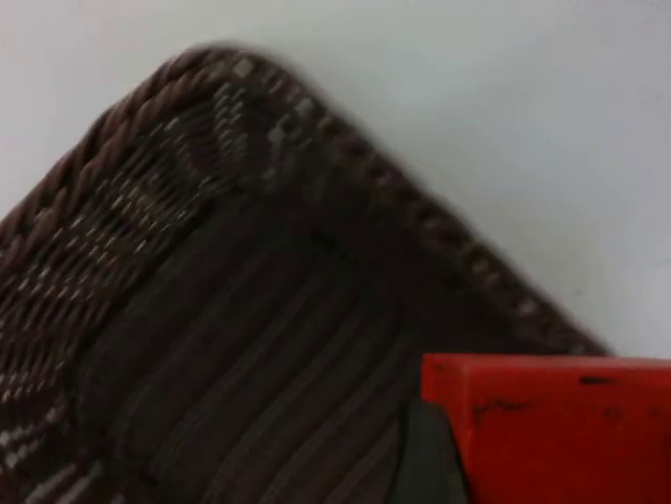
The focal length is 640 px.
Subtracting the depth of the spot at 146,125 from that of the spot at 203,236 gives 4.7 centimeters.
The Euclidean distance from the spot at 203,236 to the spot at 122,176 measures 4.9 centimeters.
The front-to-back separation from the spot at 122,176 back to the spot at 280,462 is 3.8 centimeters.
The estimated depth of the spot at 564,311 from the camera is 29.2 centimeters.
The spot at 347,84 sits 29.3 centimeters from the camera.
